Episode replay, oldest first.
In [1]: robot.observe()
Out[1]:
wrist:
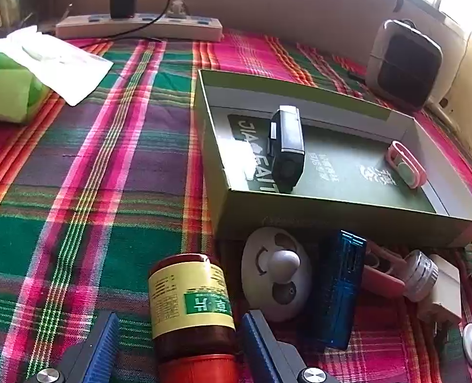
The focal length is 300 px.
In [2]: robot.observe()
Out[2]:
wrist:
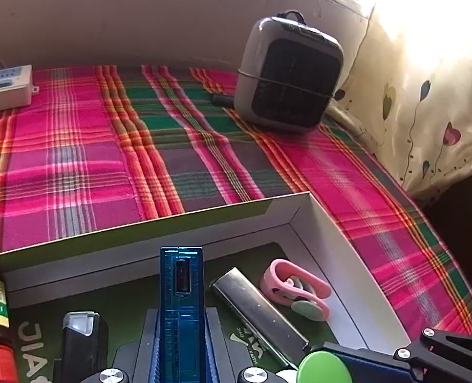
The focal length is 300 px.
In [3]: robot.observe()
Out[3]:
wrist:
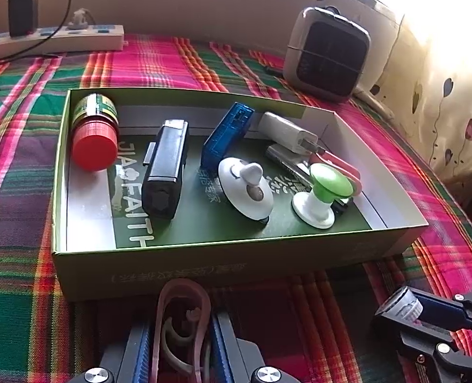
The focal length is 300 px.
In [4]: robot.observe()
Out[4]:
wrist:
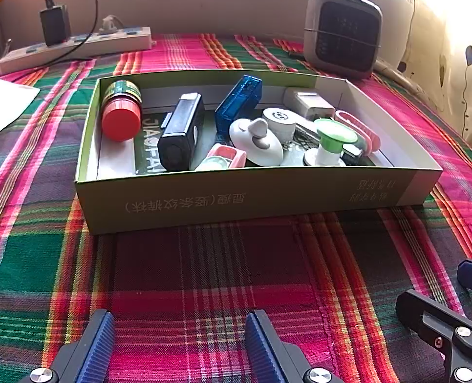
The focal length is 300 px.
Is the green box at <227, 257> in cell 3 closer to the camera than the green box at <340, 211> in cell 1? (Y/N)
Y.
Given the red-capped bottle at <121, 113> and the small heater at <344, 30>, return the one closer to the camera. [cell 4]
The red-capped bottle.
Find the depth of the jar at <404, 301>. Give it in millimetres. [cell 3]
Approximately 148 mm.
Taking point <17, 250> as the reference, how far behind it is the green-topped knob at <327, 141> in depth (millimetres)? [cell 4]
Approximately 68 mm.
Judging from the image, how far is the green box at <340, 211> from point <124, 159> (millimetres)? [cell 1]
Approximately 136 mm.
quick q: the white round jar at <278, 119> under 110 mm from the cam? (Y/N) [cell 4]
N.
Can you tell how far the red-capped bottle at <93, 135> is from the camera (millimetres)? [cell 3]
Approximately 156 mm.
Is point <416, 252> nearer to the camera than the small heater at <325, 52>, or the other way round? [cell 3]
Point <416, 252>.
